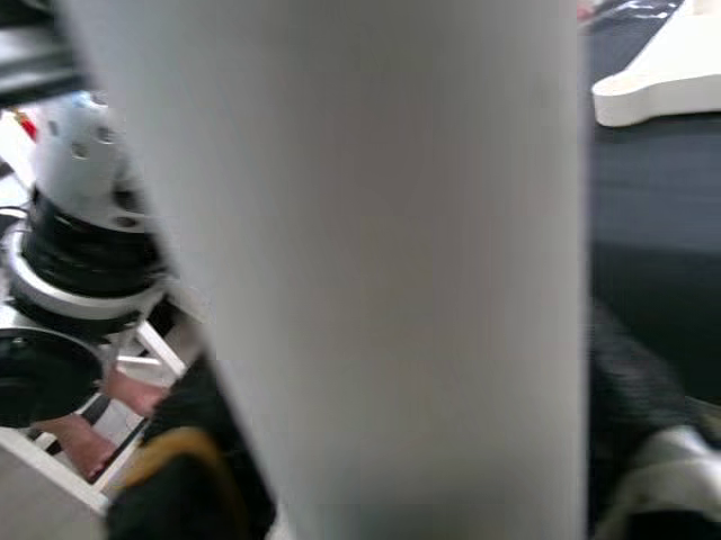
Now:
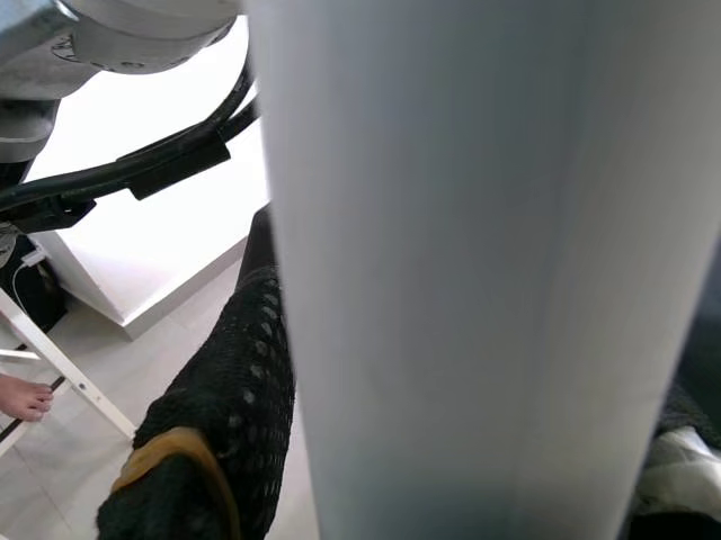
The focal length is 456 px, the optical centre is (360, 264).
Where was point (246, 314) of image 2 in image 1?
on the gripper
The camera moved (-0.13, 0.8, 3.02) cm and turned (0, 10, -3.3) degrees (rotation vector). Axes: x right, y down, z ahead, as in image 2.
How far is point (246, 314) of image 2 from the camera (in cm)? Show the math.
Match in image 1: it moves with the camera, so can't triangulate
Estimated depth ≈ 7.3 cm
